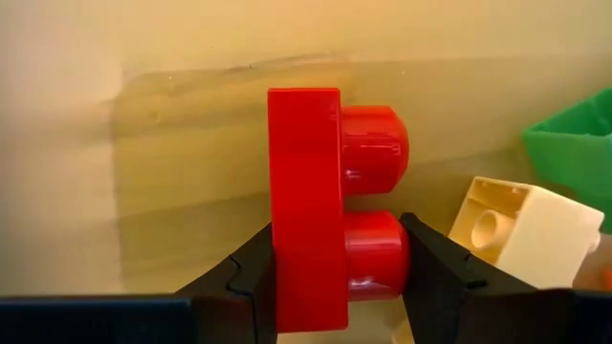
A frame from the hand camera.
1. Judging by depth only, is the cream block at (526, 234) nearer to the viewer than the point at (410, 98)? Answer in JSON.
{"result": true}
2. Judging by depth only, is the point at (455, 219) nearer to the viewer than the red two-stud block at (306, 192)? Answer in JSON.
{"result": false}
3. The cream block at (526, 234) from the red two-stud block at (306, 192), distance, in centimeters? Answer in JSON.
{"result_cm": 5.7}
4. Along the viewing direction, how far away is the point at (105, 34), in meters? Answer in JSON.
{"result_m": 0.108}
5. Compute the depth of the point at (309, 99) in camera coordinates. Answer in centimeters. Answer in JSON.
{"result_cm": 7.8}
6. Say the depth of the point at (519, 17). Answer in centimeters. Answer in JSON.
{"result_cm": 9.8}
